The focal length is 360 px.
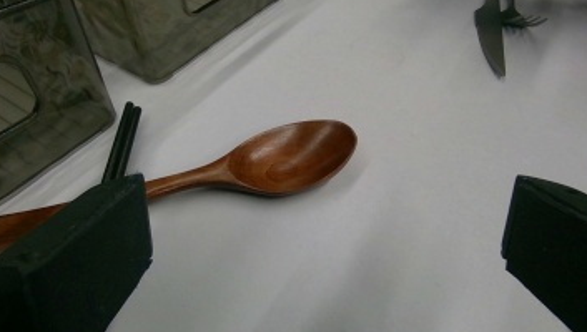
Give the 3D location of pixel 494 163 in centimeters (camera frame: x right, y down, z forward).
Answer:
(11.8, -0.1, 21.0)

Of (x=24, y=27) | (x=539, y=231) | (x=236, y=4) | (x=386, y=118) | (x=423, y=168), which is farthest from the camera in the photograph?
(x=236, y=4)

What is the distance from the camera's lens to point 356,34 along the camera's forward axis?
28.4cm

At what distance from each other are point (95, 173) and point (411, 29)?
0.837 ft

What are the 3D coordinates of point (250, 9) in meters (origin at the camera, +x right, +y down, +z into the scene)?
(-0.033, -0.119, 0.271)

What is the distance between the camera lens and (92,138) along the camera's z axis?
0.646 ft

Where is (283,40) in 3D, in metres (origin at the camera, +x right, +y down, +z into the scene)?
(-0.007, -0.095, 0.271)

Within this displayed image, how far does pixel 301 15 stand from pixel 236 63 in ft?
0.272

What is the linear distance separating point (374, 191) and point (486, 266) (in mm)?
63

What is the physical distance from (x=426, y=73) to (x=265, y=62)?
11.6 centimetres

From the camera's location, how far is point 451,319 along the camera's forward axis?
0.154 m

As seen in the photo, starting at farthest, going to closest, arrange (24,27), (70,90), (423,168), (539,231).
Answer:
(423,168) > (70,90) > (24,27) > (539,231)

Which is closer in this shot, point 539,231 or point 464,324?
point 539,231

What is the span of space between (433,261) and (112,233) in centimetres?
14.5

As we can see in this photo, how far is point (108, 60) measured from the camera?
236mm

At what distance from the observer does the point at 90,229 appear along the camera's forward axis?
65 millimetres

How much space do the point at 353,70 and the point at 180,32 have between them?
0.118m

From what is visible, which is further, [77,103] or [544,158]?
[544,158]

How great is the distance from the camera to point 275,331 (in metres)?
0.147

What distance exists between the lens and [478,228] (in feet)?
0.599

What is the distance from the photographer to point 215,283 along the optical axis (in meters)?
0.157

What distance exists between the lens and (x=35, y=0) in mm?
141

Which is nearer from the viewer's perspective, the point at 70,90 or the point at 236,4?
the point at 70,90
